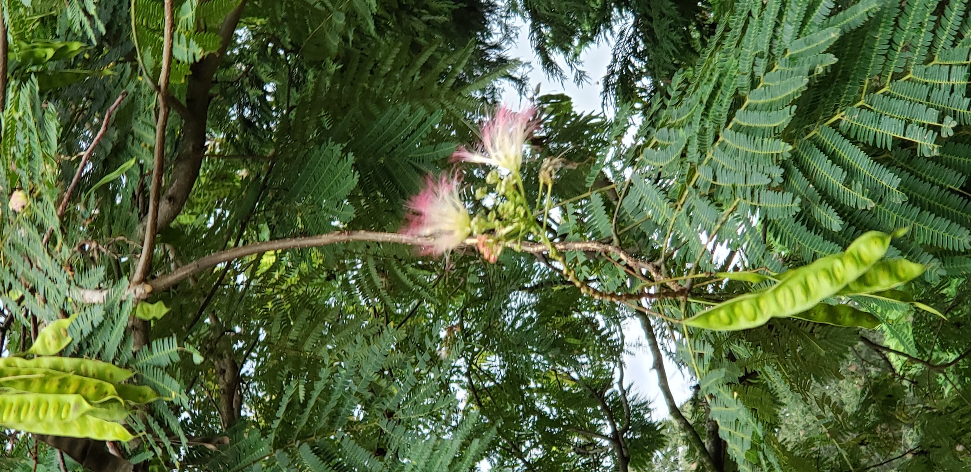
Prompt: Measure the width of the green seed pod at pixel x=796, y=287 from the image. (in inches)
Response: 0.9 in

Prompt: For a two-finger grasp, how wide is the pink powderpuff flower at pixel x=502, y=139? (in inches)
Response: 1.4 in

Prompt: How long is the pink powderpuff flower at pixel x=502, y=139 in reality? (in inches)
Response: 2.2 in

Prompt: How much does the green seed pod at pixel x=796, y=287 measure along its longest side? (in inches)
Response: 4.6 in

